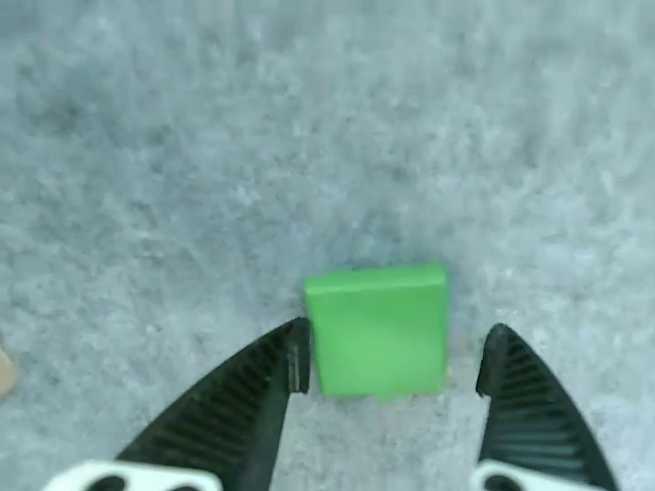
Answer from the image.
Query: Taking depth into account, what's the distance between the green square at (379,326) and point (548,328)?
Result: Approximately 0.047 m.
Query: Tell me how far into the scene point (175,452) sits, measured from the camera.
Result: Approximately 0.079 m.
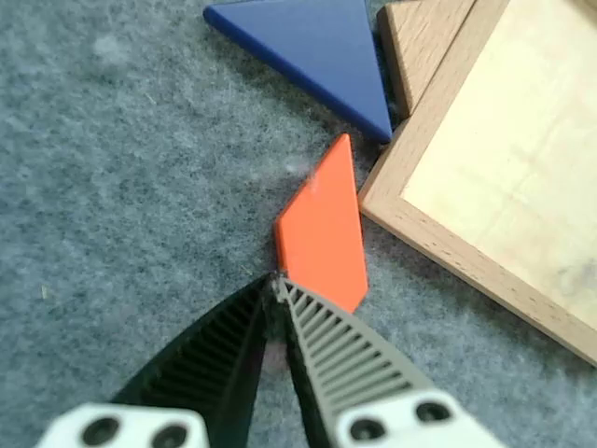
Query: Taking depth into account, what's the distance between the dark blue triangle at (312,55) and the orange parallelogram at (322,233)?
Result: Approximately 0.050 m.
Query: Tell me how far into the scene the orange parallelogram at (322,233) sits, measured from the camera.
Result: Approximately 0.121 m.
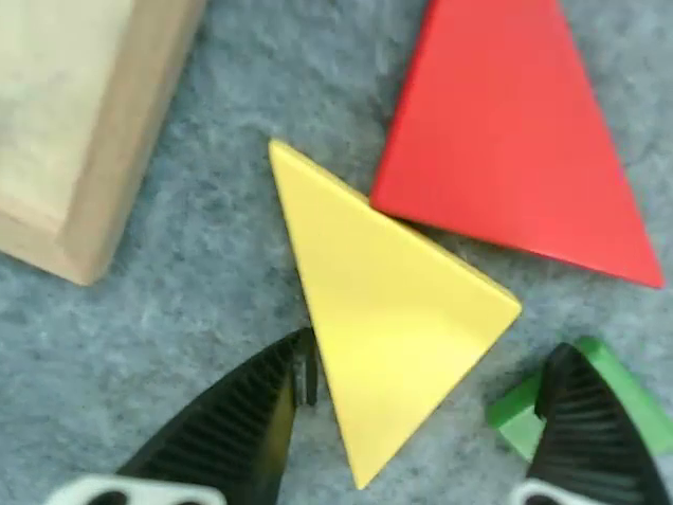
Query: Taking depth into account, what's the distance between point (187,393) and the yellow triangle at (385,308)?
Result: Approximately 0.062 m.
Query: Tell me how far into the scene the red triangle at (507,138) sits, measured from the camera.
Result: Approximately 0.094 m.
